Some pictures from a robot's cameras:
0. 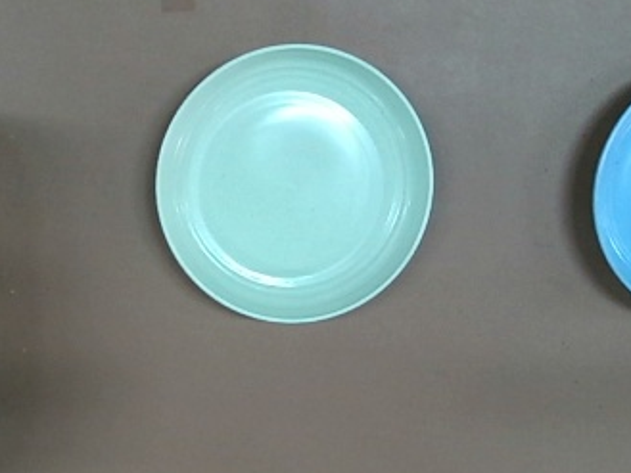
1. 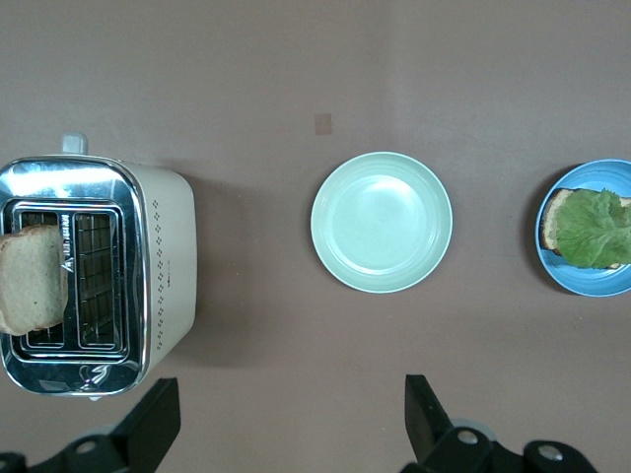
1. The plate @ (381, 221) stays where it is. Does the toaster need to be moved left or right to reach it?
right
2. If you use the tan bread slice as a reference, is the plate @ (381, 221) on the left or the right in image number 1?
right
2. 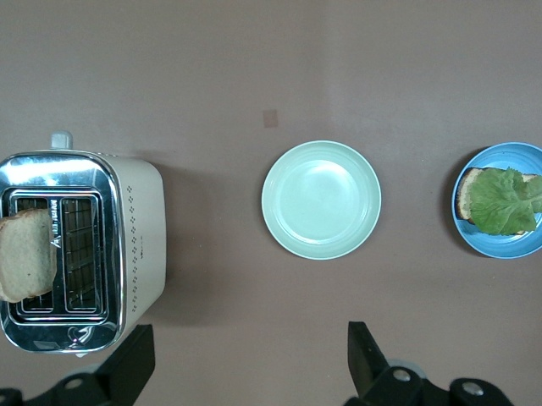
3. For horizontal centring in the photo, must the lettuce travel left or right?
left
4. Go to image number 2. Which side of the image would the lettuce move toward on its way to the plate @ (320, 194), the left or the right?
left
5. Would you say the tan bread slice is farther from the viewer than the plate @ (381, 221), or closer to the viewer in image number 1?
closer
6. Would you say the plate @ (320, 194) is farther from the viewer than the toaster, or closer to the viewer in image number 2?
farther
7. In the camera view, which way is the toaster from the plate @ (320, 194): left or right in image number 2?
left
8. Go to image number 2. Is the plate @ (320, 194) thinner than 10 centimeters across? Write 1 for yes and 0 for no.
0
